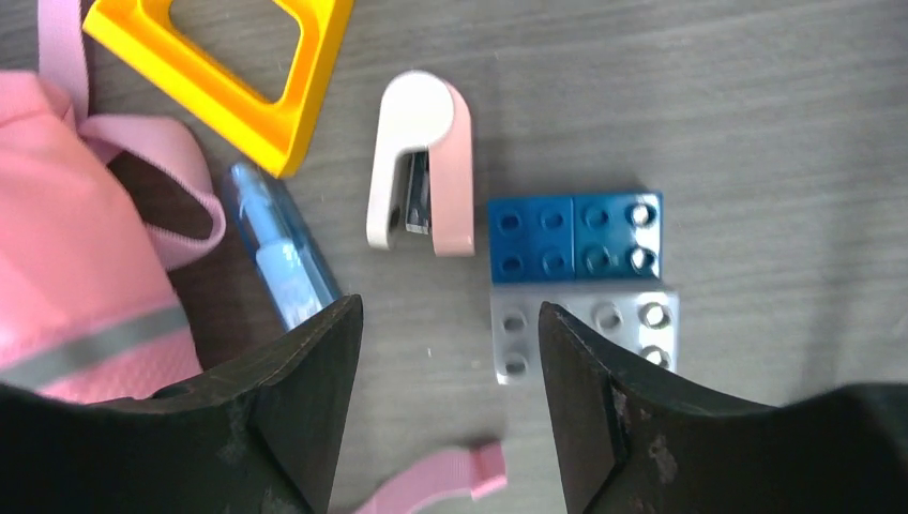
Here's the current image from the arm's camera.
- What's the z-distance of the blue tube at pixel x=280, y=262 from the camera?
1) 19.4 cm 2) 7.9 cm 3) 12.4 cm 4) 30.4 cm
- 1) 19.4 cm
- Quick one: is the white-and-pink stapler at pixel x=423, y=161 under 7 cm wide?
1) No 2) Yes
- 2) Yes
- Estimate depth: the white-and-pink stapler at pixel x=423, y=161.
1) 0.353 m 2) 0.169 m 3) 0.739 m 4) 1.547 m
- 2) 0.169 m
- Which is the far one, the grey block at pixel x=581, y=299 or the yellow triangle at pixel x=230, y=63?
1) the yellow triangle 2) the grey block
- 1) the yellow triangle
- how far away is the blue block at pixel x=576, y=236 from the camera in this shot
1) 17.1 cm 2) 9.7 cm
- 1) 17.1 cm
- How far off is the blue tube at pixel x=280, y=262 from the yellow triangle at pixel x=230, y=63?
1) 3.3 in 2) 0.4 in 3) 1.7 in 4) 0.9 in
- 1) 3.3 in
